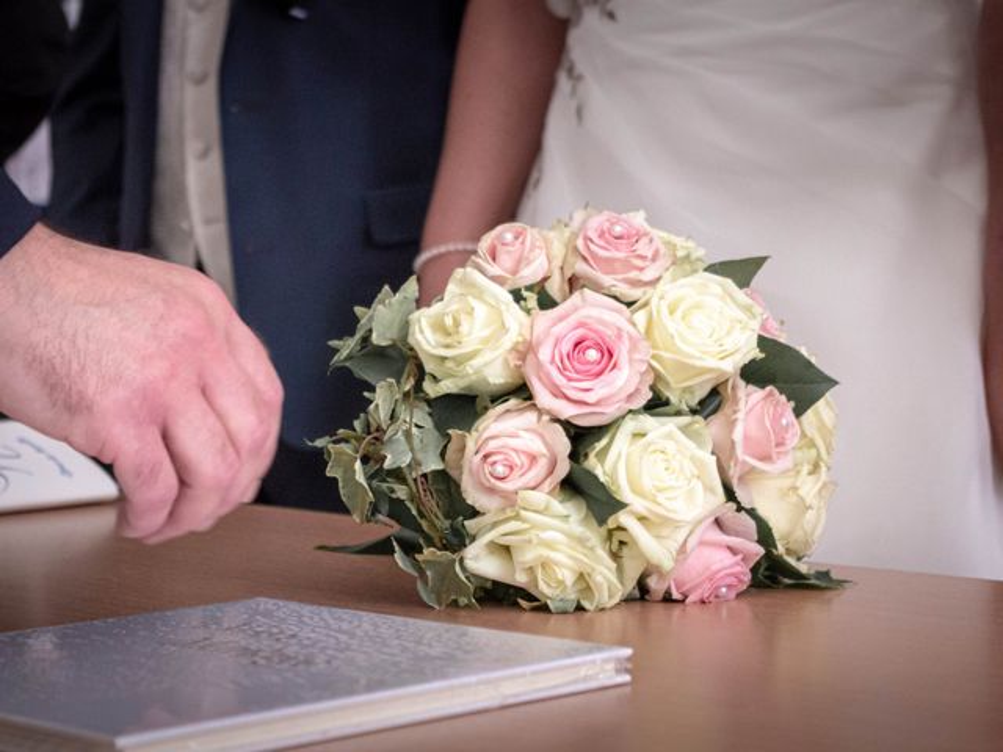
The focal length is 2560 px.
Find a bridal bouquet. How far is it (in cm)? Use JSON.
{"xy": [585, 426], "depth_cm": 117.7}
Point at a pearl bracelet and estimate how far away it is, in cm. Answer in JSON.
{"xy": [441, 251], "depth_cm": 182.3}
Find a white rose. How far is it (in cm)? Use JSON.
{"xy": [657, 486], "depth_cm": 115.6}
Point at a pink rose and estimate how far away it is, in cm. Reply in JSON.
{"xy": [588, 361], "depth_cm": 116.4}
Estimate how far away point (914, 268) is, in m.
1.626
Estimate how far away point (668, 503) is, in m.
1.155
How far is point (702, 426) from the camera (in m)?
1.187
